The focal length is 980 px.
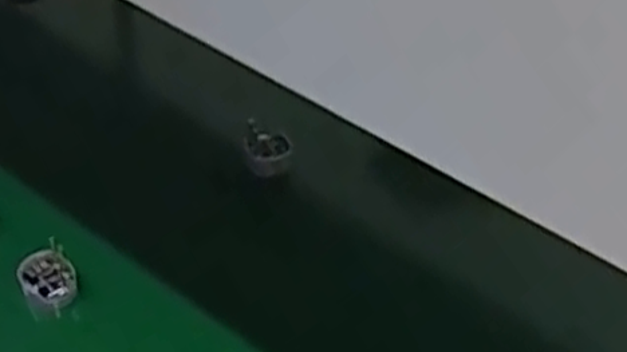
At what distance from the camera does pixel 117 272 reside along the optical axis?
488mm

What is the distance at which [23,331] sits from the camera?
458 mm

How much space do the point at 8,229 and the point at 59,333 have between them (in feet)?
0.24

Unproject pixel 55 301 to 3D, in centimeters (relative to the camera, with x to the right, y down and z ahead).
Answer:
(-12.6, 6.2, 47.0)

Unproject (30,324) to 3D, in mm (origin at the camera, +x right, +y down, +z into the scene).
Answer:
(-137, 72, 462)

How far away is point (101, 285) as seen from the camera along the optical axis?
0.48m

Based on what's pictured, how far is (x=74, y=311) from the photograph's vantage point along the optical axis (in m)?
0.47

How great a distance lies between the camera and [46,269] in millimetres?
476

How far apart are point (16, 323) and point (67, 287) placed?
3.0cm

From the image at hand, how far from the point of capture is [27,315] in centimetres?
46.5

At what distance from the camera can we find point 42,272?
1.556 feet

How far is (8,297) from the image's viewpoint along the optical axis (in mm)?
466

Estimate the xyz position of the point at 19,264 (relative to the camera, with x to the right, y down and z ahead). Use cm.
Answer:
(-14.6, 4.4, 47.6)

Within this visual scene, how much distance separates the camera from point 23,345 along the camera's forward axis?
45.2 cm
